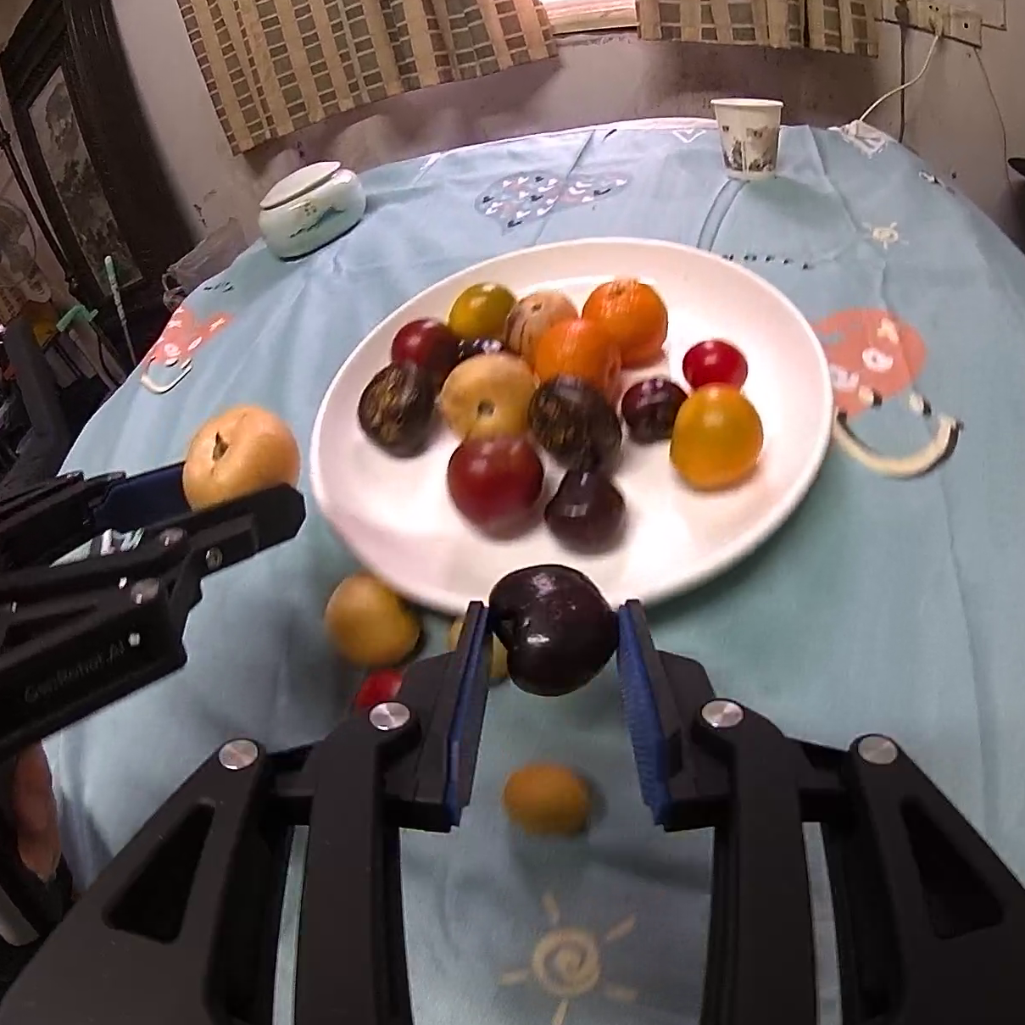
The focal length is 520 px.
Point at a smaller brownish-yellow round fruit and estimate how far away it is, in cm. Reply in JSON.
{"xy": [543, 793], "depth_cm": 14.2}
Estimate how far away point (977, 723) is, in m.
0.129
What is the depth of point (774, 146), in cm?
39.9
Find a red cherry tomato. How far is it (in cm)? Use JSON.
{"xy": [713, 361], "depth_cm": 23.0}
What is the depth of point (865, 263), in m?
0.302
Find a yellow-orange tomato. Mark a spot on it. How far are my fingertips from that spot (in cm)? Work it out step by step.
Where the fingertips would meet: at (562, 629), depth ≈ 12.9 cm
Yellow-orange tomato: at (717, 431), depth ≈ 19.7 cm
Ahead = object depth − fingertip depth = 19.7 − 12.9 = 6.8 cm
Right of the fingertips ≈ 6.1 cm
Down from the fingertips ≈ -5.8 cm
Total distance = √(ahead² + right² + down²) = √(6.8² + 6.1² + (-5.8)²) = 10.8 cm
